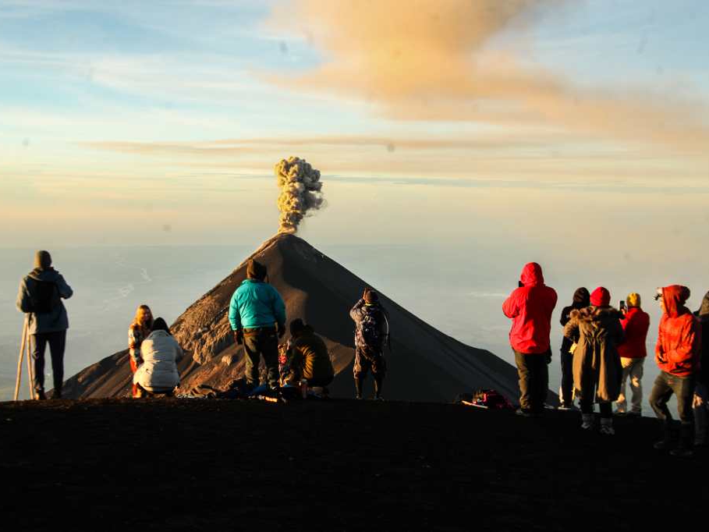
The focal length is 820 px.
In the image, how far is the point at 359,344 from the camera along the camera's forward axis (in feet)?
47.0

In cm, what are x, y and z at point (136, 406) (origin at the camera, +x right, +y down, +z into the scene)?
(-305, 197, 1153)

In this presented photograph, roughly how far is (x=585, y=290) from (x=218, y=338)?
126 ft

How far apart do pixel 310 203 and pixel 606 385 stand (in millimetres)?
55199

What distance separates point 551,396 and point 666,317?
4692 cm

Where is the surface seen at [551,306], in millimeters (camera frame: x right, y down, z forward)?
(2796, 580, 11671)

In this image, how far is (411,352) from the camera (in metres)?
45.5

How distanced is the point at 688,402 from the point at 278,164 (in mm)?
57141

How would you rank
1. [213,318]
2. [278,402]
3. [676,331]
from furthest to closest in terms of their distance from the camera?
[213,318] > [278,402] > [676,331]

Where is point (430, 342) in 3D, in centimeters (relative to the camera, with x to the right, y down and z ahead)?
(481, 479, 5186)

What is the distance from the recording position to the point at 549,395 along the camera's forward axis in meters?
58.1

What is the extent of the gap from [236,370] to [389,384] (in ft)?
27.5

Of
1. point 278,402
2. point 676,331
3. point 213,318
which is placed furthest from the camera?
point 213,318

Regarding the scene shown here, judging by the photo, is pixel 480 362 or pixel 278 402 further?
pixel 480 362

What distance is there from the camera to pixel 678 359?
10080mm

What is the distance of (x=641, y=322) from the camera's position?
13.5 m

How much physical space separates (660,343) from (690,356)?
436 millimetres

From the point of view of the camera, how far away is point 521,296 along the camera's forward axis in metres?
11.5

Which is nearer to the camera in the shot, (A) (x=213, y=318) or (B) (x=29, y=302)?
(B) (x=29, y=302)

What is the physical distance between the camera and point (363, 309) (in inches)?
561

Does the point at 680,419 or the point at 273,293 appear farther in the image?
the point at 273,293

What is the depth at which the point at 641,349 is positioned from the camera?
1361 centimetres

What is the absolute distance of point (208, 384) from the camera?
140 feet
